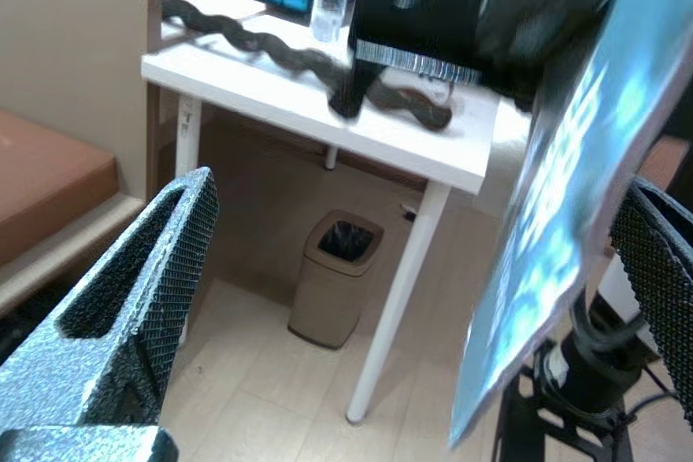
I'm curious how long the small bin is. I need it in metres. 0.35
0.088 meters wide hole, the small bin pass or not Nope
